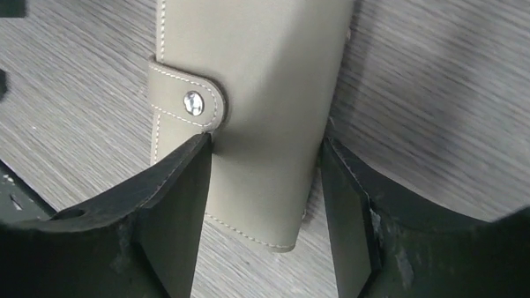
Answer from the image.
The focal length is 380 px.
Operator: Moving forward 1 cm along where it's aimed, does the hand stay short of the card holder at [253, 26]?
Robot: Yes
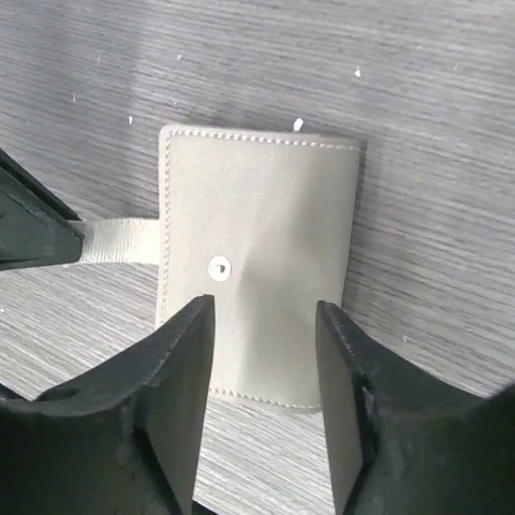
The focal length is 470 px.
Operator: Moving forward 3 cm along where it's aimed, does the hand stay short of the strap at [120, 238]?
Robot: Yes
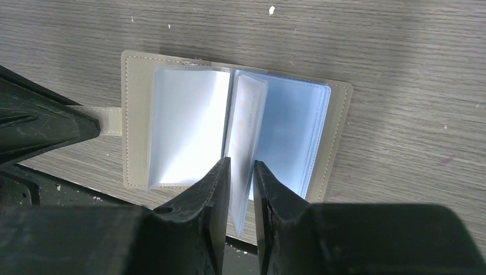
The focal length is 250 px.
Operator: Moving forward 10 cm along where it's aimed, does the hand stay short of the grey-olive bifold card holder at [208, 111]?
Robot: No
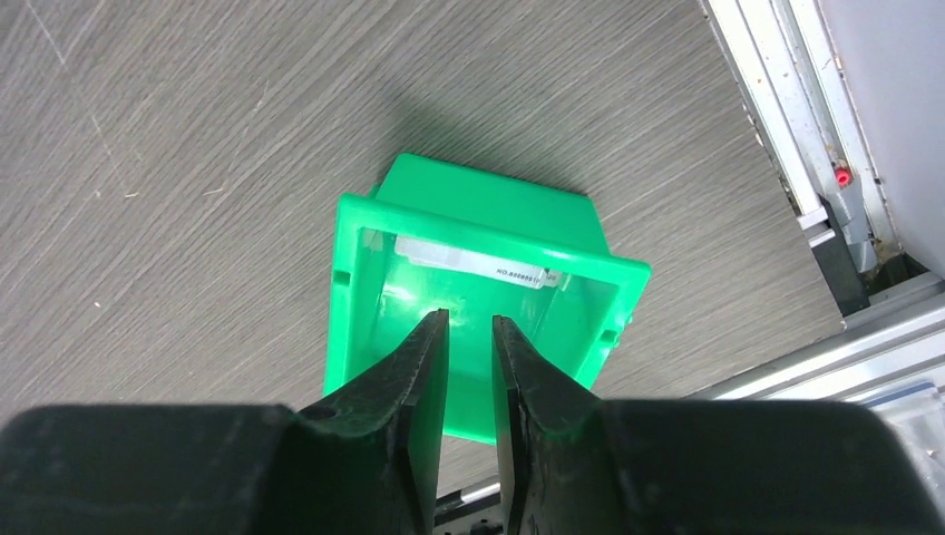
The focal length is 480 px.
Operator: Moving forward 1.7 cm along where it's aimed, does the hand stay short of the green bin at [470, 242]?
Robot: Yes
